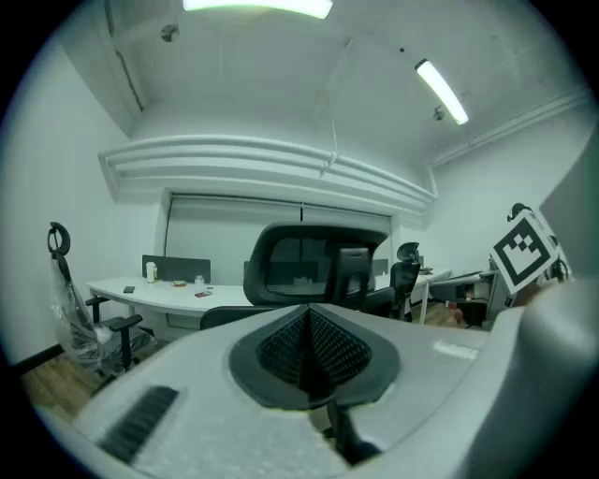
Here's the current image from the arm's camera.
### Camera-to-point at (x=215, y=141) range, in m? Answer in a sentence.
From the lens, the point at (x=215, y=141) is about 0.95 m away.

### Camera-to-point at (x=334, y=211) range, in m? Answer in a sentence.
From the lens, the point at (x=334, y=211) is about 2.01 m away.

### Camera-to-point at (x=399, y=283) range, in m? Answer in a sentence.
From the lens, the point at (x=399, y=283) is about 1.12 m away.

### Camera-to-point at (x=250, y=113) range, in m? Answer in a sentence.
From the lens, the point at (x=250, y=113) is about 1.48 m away.

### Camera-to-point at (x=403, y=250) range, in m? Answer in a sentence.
From the lens, the point at (x=403, y=250) is about 1.15 m away.

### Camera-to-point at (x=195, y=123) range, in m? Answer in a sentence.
From the lens, the point at (x=195, y=123) is about 1.25 m away.

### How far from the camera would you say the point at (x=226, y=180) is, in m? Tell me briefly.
The point at (x=226, y=180) sits 1.47 m from the camera.

